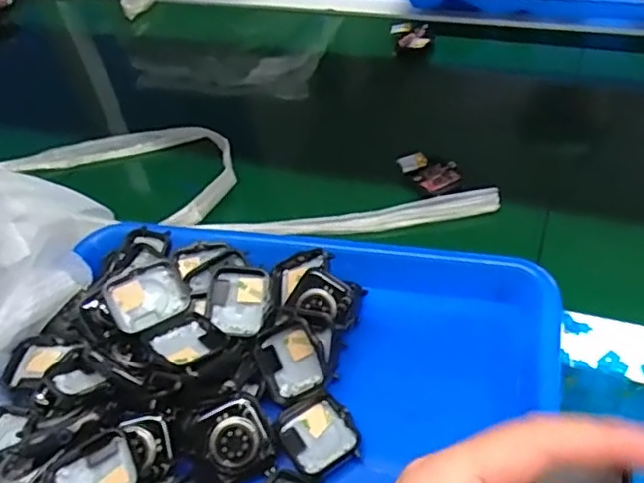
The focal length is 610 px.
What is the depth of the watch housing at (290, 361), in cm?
34.9
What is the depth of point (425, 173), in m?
0.490
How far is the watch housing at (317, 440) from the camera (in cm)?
33.2
